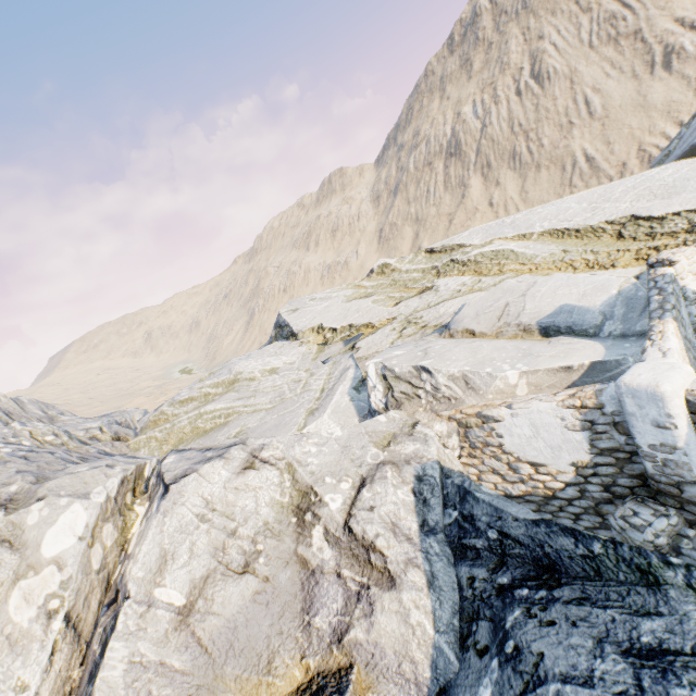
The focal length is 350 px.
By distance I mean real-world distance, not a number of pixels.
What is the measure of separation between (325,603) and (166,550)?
101 inches

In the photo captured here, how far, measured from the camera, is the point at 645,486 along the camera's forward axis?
5.55 meters

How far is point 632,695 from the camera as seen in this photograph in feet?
10.5

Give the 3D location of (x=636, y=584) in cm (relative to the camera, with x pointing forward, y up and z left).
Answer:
(398, -271, -330)

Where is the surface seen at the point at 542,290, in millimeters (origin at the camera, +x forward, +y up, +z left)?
(9344, 1533, -5212)

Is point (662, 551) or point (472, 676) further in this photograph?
point (662, 551)

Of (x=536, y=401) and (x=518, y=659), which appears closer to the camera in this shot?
(x=518, y=659)

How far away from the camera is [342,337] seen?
14.4 meters

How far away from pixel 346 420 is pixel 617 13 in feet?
203

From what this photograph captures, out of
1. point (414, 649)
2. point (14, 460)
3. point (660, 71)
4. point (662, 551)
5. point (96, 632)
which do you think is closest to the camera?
point (414, 649)

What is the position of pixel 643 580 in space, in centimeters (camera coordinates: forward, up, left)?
(397, -265, -337)

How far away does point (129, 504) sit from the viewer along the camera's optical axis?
7293mm

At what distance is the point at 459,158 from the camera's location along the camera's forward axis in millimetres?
54719

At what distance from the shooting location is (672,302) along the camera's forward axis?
7.08 meters

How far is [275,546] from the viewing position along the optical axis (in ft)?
18.4

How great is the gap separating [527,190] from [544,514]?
45.6m

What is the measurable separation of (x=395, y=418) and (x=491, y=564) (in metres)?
3.08

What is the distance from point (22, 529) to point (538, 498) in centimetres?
898

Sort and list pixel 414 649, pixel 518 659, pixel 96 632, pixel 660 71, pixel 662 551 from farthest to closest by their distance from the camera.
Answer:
1. pixel 660 71
2. pixel 96 632
3. pixel 662 551
4. pixel 414 649
5. pixel 518 659

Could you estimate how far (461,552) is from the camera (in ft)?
16.9

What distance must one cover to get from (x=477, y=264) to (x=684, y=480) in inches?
439

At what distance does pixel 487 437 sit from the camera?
22.7ft

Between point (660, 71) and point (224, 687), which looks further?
point (660, 71)
